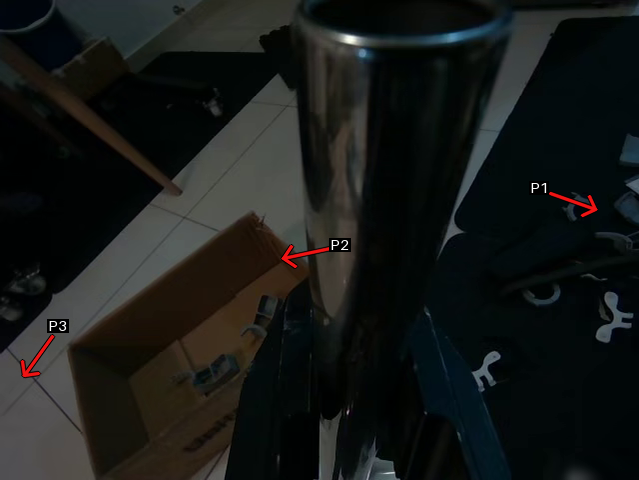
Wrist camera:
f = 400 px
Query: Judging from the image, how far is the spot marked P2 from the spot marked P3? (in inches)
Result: 26.2 inches
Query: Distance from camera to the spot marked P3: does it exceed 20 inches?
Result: yep
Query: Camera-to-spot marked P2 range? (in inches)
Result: 30.6 inches
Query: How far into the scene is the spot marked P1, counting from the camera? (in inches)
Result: 27.6 inches
